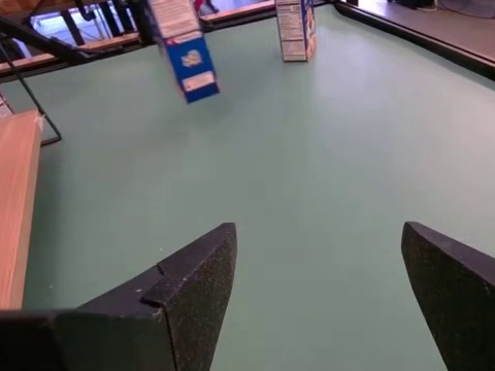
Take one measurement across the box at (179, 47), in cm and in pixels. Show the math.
Real span ≈ 4.2 cm
Opposite edges: (164, 53), (203, 39)
Span in pixels = √((203 − 164)² + (53 − 39)²) = 41 px
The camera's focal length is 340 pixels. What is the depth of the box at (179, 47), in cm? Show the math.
Distance from the camera = focal length × real span / span in pixels = 340 × 4.2 / 41 = 34.8 cm
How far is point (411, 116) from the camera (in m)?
0.398
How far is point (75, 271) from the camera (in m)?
0.282
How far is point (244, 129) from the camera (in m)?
0.415
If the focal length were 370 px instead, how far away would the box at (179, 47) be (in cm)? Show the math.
Distance from the camera = focal length × real span / span in pixels = 370 × 4.2 / 41 = 37.9 cm
